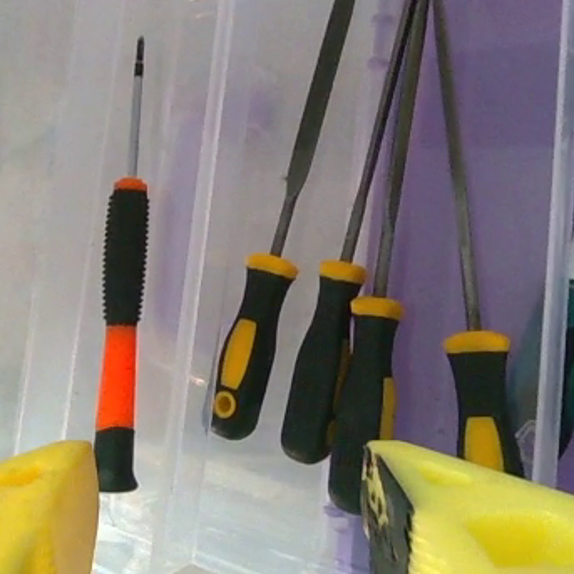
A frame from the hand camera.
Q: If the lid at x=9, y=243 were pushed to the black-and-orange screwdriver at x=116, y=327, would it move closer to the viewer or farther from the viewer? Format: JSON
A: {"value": "closer"}
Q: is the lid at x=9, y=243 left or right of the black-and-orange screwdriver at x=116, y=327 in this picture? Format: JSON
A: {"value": "left"}
